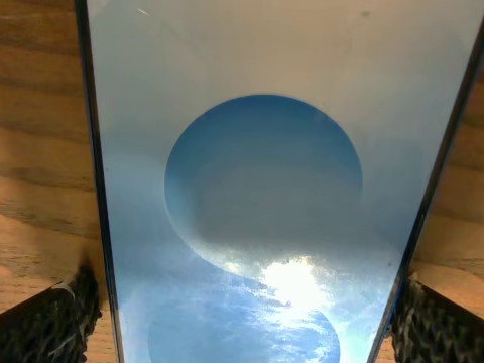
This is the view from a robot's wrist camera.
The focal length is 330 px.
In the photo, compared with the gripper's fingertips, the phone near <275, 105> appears higher.
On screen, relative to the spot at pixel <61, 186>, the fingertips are lower.
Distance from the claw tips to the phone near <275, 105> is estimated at 6 cm.
